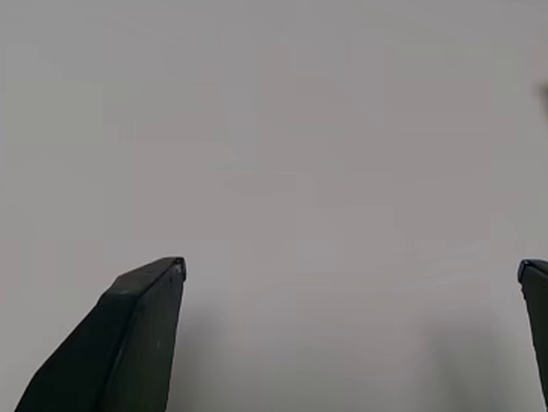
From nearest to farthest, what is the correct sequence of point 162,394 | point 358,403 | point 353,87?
point 162,394, point 358,403, point 353,87

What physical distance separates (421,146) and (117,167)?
10.2 centimetres

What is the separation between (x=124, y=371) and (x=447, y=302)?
107mm

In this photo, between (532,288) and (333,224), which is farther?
(333,224)

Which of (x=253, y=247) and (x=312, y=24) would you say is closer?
(x=253, y=247)

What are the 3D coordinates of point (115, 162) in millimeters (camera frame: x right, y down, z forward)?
(-52, -14, 198)

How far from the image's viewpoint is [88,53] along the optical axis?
9.24 inches

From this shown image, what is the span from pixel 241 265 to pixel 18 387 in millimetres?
65

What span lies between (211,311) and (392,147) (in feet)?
0.277

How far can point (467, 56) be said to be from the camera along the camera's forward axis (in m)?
0.238

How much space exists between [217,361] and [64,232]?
0.206 ft

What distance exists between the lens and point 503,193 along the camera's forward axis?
18.9 centimetres

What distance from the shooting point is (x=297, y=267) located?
0.568 feet

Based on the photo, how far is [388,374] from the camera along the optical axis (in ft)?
0.501

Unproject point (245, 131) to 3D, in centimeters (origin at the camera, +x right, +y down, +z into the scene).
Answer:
(-1.0, -2.5, 20.9)

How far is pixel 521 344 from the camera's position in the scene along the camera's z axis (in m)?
0.158

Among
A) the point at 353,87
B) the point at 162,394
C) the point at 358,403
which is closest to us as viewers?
the point at 162,394

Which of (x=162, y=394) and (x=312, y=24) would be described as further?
(x=312, y=24)

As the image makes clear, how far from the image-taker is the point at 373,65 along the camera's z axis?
0.233m

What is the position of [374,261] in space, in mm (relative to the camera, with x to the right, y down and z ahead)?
(29, 16, 173)

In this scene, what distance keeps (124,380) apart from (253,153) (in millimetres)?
126

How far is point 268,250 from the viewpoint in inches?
6.95

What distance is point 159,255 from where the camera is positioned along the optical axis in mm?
175
